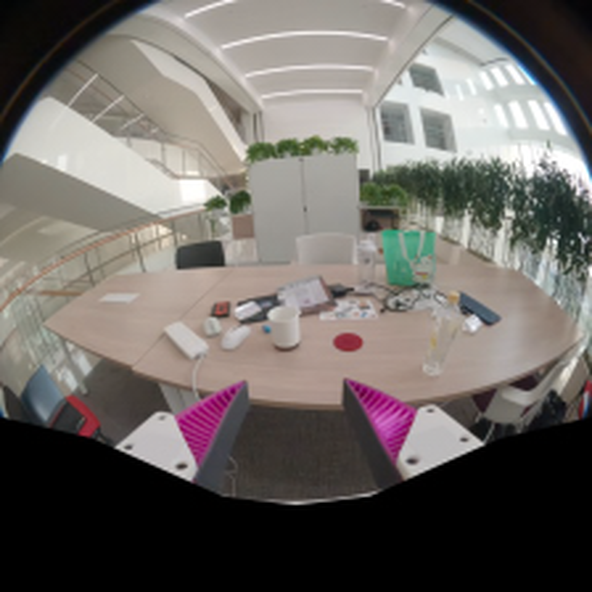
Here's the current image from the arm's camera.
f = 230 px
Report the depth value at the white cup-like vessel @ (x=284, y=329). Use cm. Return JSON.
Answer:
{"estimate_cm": 62.3}
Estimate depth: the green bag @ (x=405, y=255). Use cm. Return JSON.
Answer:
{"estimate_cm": 94.6}
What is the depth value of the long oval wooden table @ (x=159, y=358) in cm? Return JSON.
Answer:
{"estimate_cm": 65.0}
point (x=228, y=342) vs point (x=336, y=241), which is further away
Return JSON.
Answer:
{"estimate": "point (x=336, y=241)"}
